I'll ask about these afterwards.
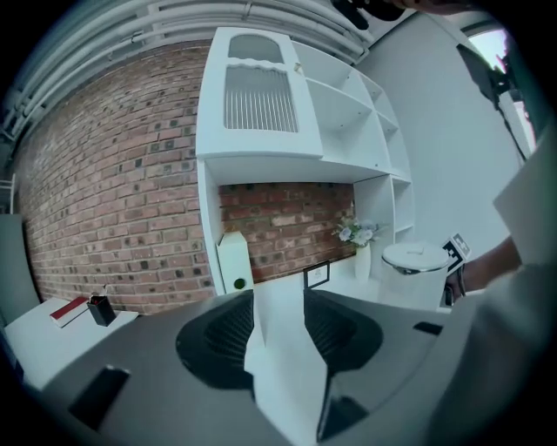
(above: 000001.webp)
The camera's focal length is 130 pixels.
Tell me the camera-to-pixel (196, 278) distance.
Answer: about 21.4 in
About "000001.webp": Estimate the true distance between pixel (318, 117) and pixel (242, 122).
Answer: about 19.7 in
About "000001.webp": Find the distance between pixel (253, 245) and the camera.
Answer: about 24.4 in
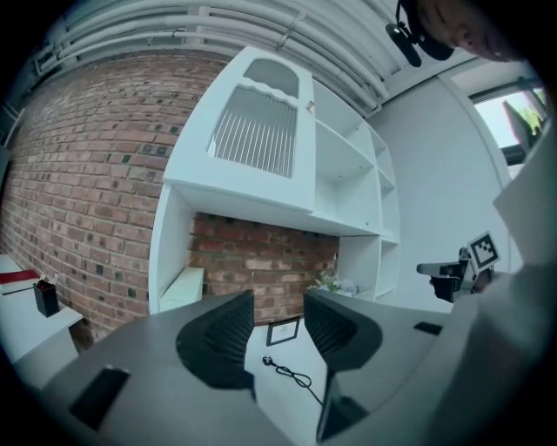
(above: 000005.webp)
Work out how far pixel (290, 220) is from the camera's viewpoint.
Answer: about 16.7 in
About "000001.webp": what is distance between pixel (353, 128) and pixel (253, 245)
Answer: about 32.5 in
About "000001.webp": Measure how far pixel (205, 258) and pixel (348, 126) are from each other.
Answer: about 40.4 in
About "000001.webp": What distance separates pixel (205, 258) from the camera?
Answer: about 21.8 in
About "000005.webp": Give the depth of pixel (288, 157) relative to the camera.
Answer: about 11.3 in
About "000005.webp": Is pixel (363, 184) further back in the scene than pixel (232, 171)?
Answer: yes
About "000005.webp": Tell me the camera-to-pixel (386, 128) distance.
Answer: about 37.4 in
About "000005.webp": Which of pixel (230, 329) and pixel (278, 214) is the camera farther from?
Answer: pixel (278, 214)
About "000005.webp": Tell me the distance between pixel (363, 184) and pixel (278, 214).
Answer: about 20.3 in
